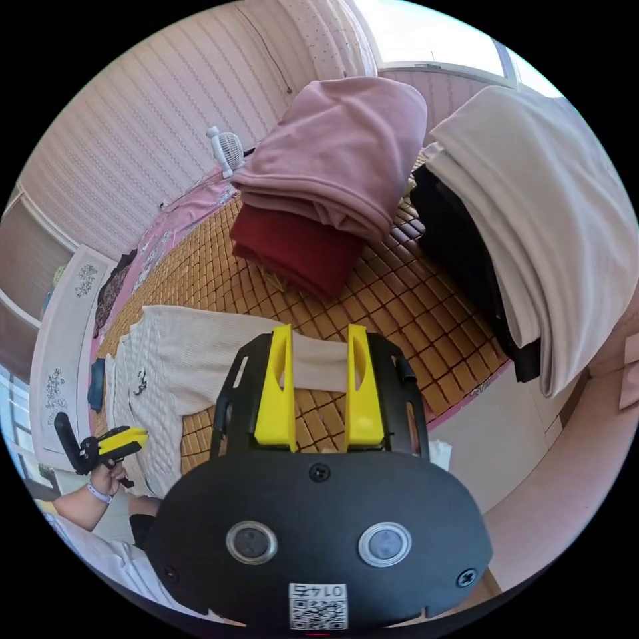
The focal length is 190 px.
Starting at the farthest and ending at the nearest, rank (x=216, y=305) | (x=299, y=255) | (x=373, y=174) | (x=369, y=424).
1. (x=216, y=305)
2. (x=299, y=255)
3. (x=373, y=174)
4. (x=369, y=424)

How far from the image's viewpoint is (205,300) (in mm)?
361

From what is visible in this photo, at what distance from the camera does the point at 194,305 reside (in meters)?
0.370

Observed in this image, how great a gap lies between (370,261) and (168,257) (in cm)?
74.7

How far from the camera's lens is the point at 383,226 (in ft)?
0.581

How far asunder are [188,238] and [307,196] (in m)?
0.636

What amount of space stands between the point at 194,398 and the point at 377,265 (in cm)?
37.3

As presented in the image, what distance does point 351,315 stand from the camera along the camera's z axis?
0.807ft

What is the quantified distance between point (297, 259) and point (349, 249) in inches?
2.67

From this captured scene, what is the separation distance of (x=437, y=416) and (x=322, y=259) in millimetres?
234

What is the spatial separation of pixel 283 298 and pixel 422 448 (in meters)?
0.273

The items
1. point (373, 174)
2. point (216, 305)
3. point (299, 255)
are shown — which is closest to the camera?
point (373, 174)

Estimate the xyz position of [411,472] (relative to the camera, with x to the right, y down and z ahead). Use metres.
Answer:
(0.027, 0.044, 0.042)

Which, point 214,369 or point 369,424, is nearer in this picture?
point 369,424

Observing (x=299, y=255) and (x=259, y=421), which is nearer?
(x=259, y=421)

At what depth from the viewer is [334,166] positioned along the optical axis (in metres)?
0.157

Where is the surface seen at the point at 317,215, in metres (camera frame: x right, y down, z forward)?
(-0.006, -0.134, 0.204)

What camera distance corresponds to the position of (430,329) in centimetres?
20.7

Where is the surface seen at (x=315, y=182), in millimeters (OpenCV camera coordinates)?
(-7, -149, 160)

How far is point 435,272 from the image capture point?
0.755 feet

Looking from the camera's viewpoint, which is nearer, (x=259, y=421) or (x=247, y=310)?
(x=259, y=421)

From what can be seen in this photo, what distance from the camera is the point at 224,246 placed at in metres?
0.423

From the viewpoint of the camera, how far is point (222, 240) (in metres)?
0.439
